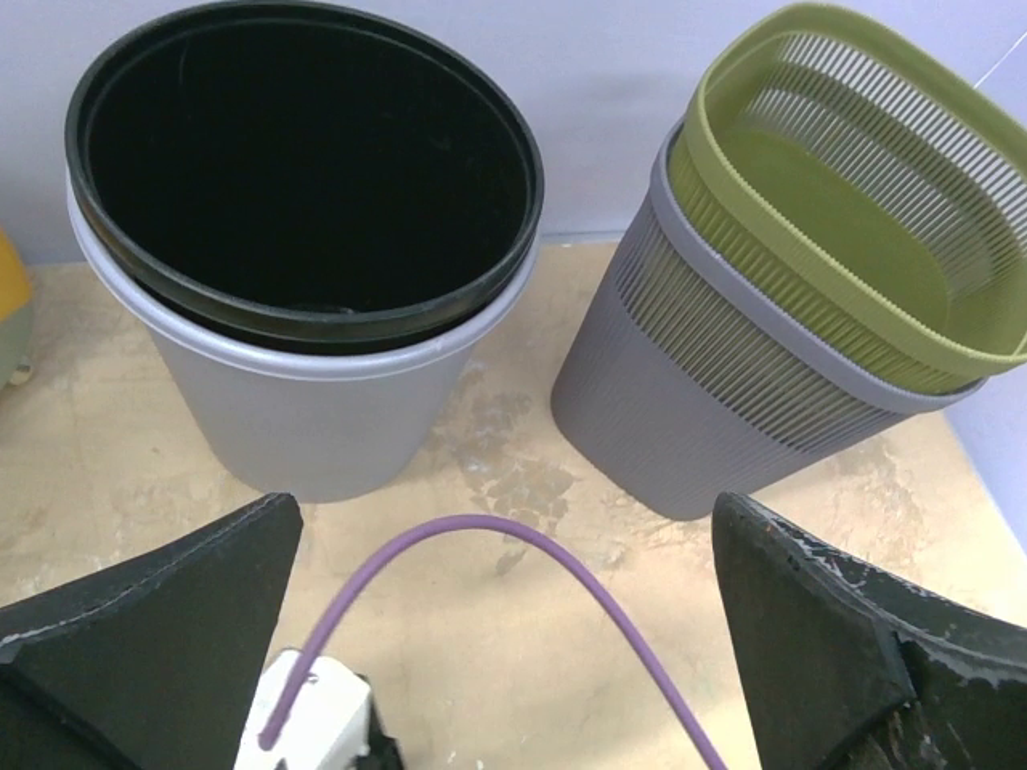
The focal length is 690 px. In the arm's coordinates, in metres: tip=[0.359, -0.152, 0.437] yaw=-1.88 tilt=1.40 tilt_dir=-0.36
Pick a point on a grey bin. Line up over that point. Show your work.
Grey bin: pixel (705, 397)
Going straight down, the gripper lands at: (361, 718)
Offset right in the image ≈ 0.192 m
Offset up in the image ≈ 0.188 m
Image right, in the arm's axes = (cos(yaw), sin(yaw)) = (cos(-1.88), sin(-1.88)) = (-0.304, -0.953)
Image up, in the arm's axes = (-sin(yaw), cos(yaw)) = (0.953, -0.304)
Move = offset right × image right + offset up × image up = 0.192 × (-0.304, -0.953) + 0.188 × (0.953, -0.304) = (0.121, -0.240) m
New position = tip + move = (0.359, -0.152) + (0.121, -0.240) = (0.480, -0.392) m
Distance to move = √(0.121² + (-0.240)²) = 0.269 m
Lined up before the move (within 0.02 m)? 0.269 ≥ 0.02, so no
